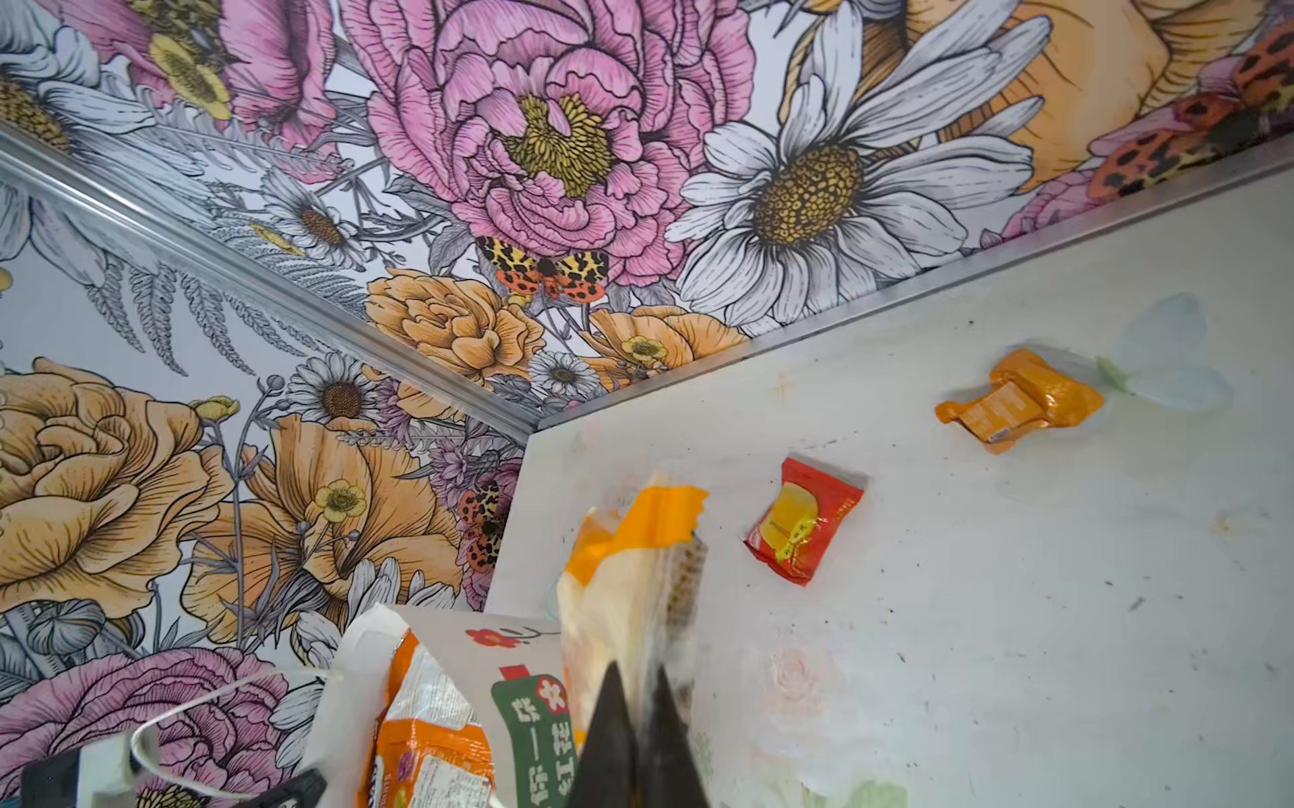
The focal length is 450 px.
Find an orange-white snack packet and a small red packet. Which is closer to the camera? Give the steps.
Orange-white snack packet: pixel (1035, 399), depth ≈ 32.6 cm
Small red packet: pixel (788, 540), depth ≈ 39.8 cm
Comparison: 32.6 < 39.8
Answer: orange-white snack packet
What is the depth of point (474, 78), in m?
0.372
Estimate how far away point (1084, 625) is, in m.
0.278
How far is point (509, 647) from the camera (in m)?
0.320
